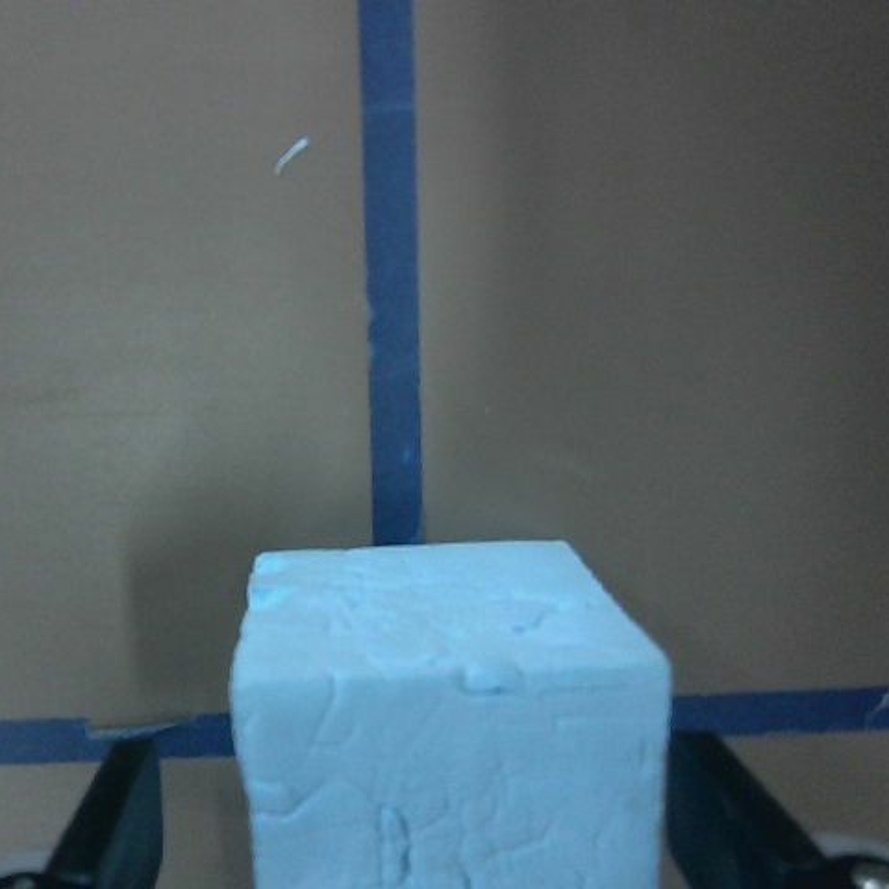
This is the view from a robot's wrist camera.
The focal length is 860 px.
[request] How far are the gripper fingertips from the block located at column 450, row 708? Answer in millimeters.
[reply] The fingertips are 53mm from the block located at column 450, row 708.
